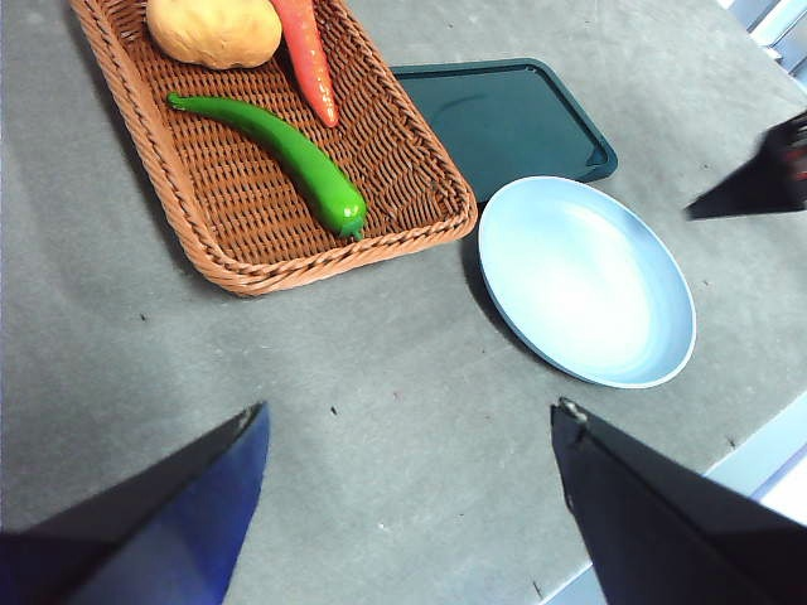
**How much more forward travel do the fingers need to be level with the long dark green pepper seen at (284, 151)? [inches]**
Roughly 11.2 inches.

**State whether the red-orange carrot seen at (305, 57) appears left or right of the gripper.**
Left, that's it.

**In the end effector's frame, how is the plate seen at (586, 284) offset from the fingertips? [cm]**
The fingertips will meet the plate seen at (586, 284) after a gripper-frame move of 14.5 centimeters right, 8.1 centimeters down and 33.9 centimeters forward.

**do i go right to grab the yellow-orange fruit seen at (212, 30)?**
No.

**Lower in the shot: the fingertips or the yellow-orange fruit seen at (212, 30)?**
The fingertips are lower in the shot.

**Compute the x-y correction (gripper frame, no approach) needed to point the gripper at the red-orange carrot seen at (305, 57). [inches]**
The alignment correction needed for the red-orange carrot seen at (305, 57) in the gripper's own frame is 3.2 inches left and 3.7 inches up.

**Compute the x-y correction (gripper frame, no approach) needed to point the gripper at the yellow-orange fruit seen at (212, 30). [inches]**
The in-plane displacement from the gripper axis to the yellow-orange fruit seen at (212, 30) amounts to 5.4 inches left and 4.3 inches up.

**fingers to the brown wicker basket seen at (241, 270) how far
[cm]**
The fingertips are 19.6 centimeters from the brown wicker basket seen at (241, 270).

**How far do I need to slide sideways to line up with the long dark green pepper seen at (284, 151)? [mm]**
Probably 87 millimeters left.

